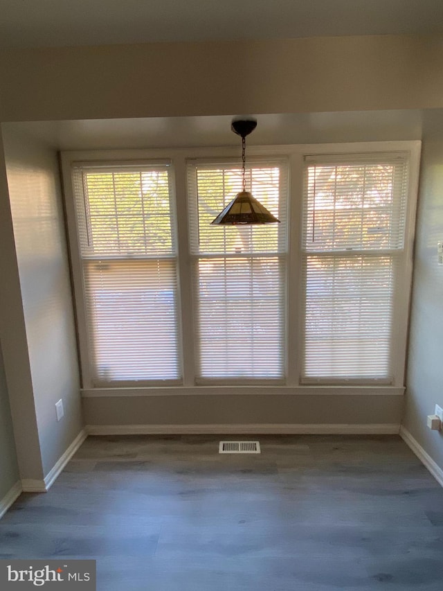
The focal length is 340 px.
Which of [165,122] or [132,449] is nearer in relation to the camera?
[165,122]

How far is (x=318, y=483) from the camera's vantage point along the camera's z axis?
2.16 meters

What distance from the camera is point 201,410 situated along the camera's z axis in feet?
9.01

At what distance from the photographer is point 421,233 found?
7.78 feet

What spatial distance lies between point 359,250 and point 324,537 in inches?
71.6

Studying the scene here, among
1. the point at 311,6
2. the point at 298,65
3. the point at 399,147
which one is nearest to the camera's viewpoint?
the point at 311,6

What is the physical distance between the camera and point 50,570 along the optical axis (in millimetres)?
1567

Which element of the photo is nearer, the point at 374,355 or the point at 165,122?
the point at 165,122

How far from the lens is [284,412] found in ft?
8.89

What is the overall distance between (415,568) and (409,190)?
2222 mm

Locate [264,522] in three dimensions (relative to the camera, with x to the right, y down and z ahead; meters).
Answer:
(0.24, 1.25, 1.88)

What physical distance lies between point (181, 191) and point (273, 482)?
2.08 metres

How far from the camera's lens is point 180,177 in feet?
8.02

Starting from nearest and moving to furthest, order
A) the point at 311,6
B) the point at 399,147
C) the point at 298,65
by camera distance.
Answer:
the point at 311,6
the point at 298,65
the point at 399,147

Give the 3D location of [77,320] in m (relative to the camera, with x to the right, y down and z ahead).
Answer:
(-1.13, 0.19, 2.64)

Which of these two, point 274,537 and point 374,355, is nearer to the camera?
point 274,537

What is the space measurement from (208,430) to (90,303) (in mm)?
1391

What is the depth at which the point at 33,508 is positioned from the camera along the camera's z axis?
2.02 meters

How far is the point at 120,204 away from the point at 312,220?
1.42 meters

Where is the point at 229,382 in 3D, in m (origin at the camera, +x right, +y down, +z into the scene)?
(0.06, 0.69, 2.71)

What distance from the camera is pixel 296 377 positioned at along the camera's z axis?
2668 mm

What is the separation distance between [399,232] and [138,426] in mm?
2524

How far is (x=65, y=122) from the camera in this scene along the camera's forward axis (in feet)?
5.93
